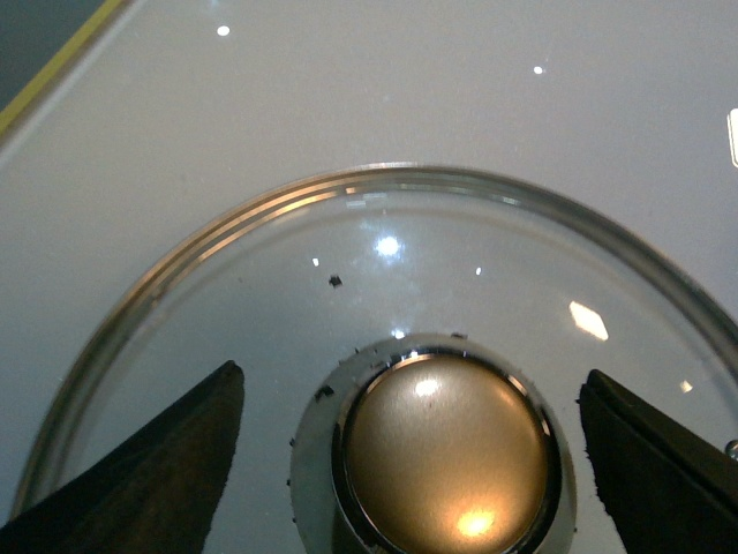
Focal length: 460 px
Question: What's the camera's distance to the knob at <449, 456>, in centimeters?
Answer: About 8 centimeters

Question: Estimate, in the real 3D scene, the distance from the lid at <232, 300> to the knob at <449, 456>. Report lengths in centimeters.
Answer: About 11 centimeters

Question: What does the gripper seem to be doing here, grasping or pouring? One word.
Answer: Grasping

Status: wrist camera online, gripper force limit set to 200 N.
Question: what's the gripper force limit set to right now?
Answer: The gripper force limit is set to 200 N.

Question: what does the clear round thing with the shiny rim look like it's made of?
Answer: It looks like it's made of glass with a metal rim.

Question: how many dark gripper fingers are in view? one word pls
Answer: Two

